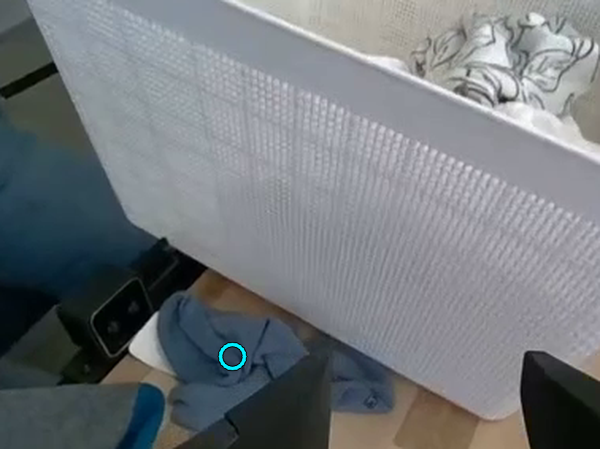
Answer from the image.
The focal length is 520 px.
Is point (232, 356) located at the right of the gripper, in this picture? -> No
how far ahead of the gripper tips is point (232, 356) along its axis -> Roughly 197 millimetres ahead of the tips.
